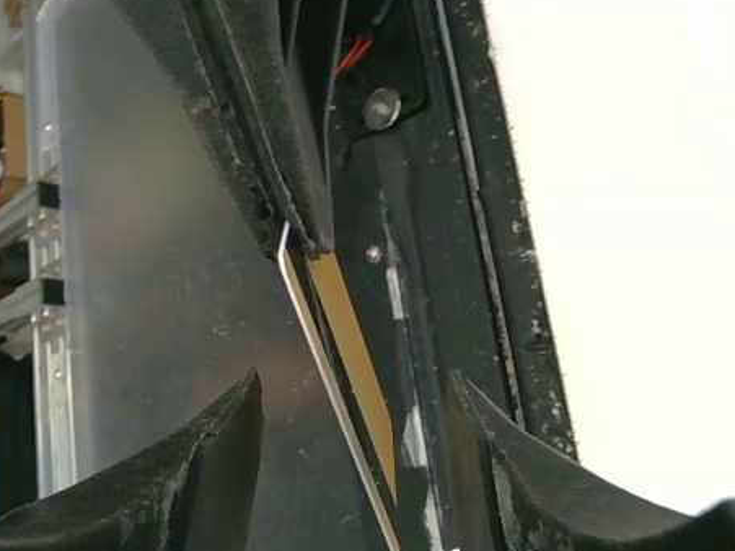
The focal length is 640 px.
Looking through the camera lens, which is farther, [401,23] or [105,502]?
[401,23]

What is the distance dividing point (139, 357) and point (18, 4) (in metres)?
2.27

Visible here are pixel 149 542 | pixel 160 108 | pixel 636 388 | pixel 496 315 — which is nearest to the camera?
pixel 149 542

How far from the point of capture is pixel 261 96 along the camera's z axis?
0.11 metres

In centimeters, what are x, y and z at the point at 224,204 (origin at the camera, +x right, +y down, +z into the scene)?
(-12.3, -6.1, 55.6)

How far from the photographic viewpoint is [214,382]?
0.54 meters

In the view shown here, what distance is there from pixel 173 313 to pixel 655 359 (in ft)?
1.38

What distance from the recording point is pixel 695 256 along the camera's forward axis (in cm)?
31.7

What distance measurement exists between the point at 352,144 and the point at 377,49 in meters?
0.07

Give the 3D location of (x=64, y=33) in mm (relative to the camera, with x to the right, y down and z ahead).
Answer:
(-365, -291, 785)

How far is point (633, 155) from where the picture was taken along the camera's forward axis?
343 millimetres

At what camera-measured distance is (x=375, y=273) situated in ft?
1.45

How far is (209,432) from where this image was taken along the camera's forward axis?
0.10 m

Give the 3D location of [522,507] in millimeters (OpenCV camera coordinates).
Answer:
(18, 27, 74)

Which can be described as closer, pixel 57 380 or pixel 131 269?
pixel 131 269

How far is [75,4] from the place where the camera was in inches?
30.44

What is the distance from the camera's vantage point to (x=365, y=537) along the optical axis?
16.68 inches

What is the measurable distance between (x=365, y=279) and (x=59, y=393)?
43.8 cm

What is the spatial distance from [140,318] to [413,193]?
1.069ft

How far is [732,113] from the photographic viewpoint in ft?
1.03

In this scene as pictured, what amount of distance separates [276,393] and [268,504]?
0.09m

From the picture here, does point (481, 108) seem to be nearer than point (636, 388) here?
No

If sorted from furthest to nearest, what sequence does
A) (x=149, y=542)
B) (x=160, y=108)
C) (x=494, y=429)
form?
(x=160, y=108) → (x=494, y=429) → (x=149, y=542)
